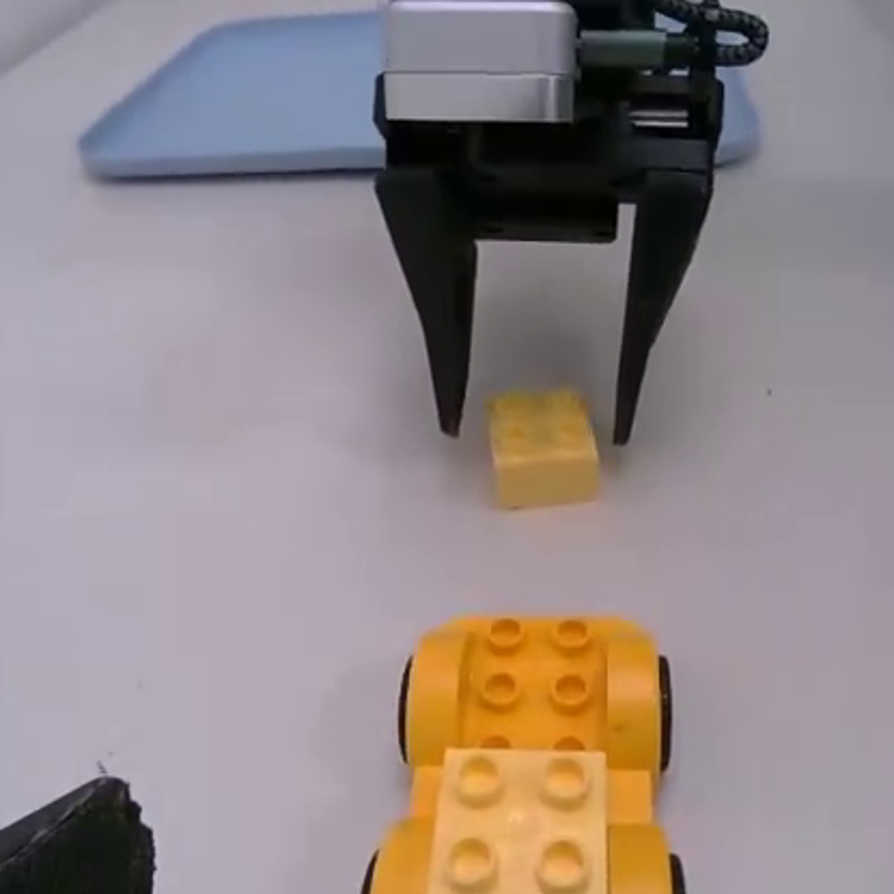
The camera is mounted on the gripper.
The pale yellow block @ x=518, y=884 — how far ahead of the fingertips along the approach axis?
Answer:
3.3 centimetres
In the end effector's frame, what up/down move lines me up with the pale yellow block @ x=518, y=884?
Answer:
down by 4.7 centimetres
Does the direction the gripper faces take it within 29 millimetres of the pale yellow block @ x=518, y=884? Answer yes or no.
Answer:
no
